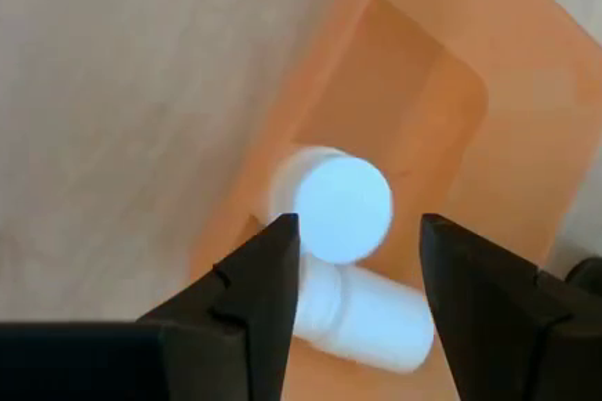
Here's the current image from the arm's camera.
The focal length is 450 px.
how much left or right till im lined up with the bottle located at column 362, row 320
My estimate is 1.0 centimetres right.
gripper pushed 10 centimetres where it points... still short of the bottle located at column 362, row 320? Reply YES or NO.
NO
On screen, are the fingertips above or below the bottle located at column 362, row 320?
The fingertips appear above the bottle located at column 362, row 320 in the image.
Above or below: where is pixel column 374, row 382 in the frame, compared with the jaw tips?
In the frame, pixel column 374, row 382 is below the jaw tips.
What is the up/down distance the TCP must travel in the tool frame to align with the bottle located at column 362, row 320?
Move 7.4 centimetres down.
